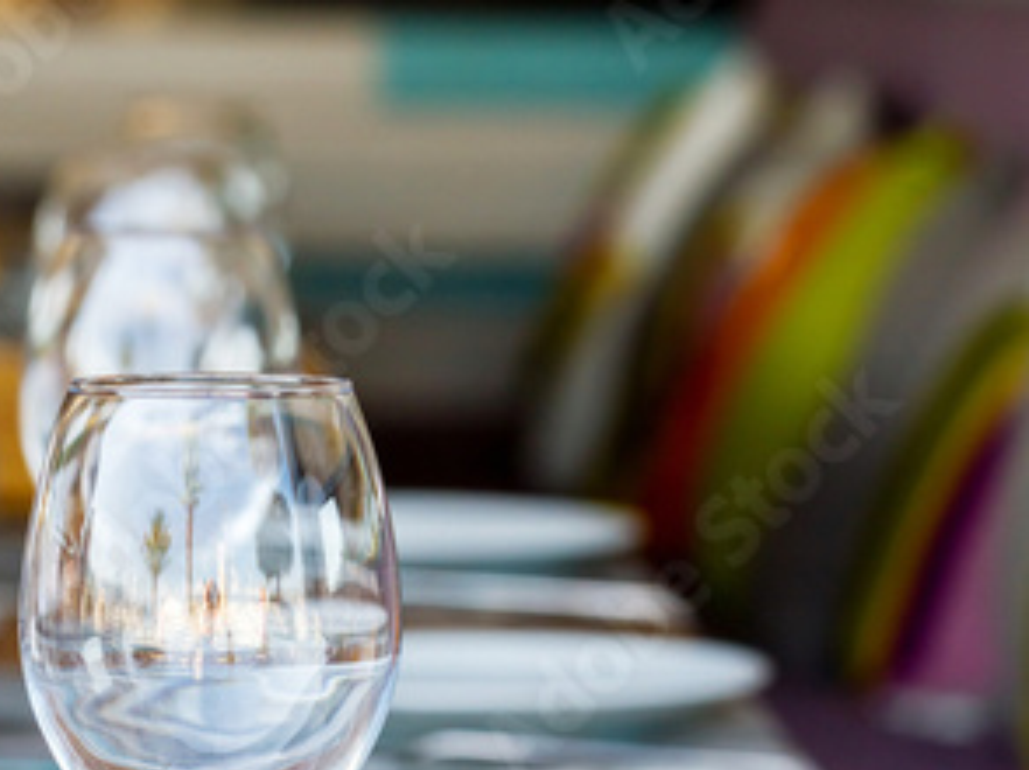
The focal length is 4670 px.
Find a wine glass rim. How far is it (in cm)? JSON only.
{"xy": [215, 383], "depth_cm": 111.3}
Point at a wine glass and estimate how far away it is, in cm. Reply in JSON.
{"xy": [204, 705], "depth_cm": 110.9}
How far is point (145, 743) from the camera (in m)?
1.114
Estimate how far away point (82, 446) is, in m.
1.115
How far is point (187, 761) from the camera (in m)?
1.114
